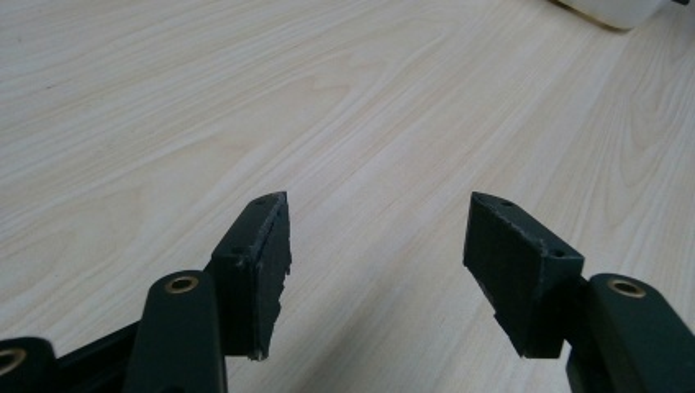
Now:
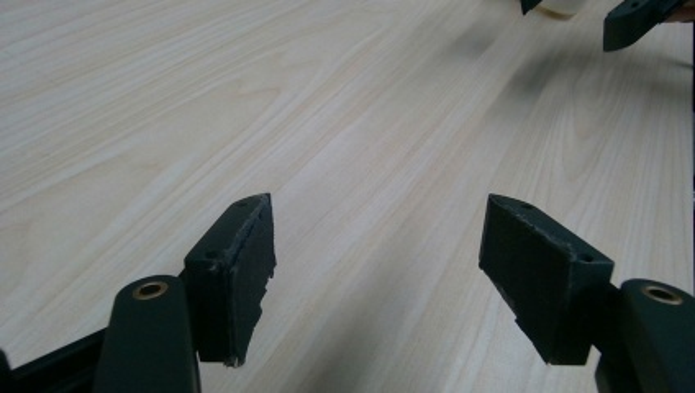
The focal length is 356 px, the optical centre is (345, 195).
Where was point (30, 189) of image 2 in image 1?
[139, 160]
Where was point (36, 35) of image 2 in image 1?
[139, 30]
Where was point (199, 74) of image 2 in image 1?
[277, 69]
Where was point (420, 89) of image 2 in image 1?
[479, 93]
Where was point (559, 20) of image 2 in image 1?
[616, 34]
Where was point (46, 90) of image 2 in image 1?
[149, 77]
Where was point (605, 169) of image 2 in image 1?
[665, 178]
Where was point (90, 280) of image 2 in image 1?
[192, 241]
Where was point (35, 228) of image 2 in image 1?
[145, 193]
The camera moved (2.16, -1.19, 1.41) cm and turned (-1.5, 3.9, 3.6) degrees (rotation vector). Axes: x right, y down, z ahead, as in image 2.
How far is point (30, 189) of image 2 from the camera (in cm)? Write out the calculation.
Match in image 1: (139, 160)
Lens distortion: small
Corrected for the turn = (139, 160) rotated by (1.5, -3.9, -3.6) degrees = (102, 163)
Shift in x = 102 - 30 = 72 px
Pixels from centre = 102 - 345 = -243 px
Depth = (focal length * move right - pixels from centre * move ahead) / shift = (356 * 2.16 - (-243) * 1.41) / 72 = (768.96 - (-342.63)) / 72 = 1111.59 / 72 = 15.4 cm
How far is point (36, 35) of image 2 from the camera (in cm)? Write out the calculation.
Match in image 1: (139, 30)
Lens distortion: small
Corrected for the turn = (139, 30) rotated by (1.5, -3.9, -3.6) degrees = (91, 26)
Shift in x = 91 - 36 = 55 px
Pixels from centre = 91 - 345 = -254 px
Depth = (focal length * move right - pixels from centre * move ahead) / shift = (356 * 2.16 - (-254) * 1.41) / 55 = (768.96 - (-358.14)) / 55 = 1127.1 / 55 = 20.5 cm
